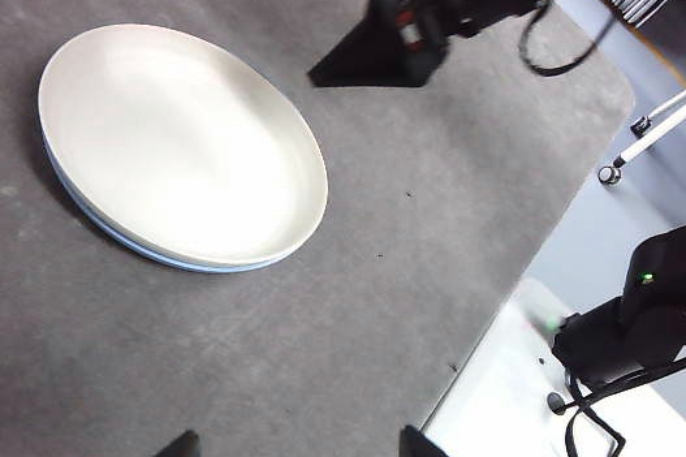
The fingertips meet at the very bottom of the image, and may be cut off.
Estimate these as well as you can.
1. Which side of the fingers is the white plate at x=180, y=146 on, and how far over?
left: 8.9 cm
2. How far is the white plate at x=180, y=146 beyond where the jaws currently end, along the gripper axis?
33.7 cm
